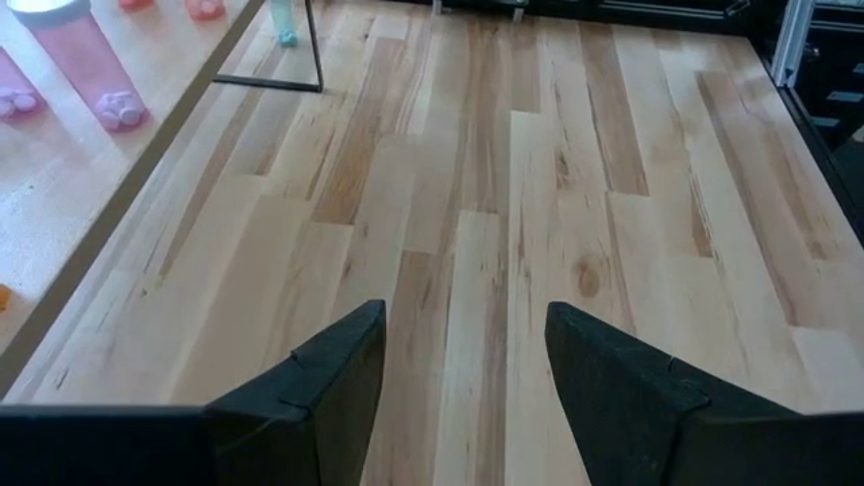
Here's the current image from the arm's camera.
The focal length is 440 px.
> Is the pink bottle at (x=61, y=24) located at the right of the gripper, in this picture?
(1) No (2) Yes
1
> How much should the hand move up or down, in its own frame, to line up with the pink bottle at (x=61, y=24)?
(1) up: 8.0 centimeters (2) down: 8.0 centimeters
1
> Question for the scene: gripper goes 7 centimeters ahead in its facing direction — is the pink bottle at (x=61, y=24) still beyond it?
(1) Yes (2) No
1
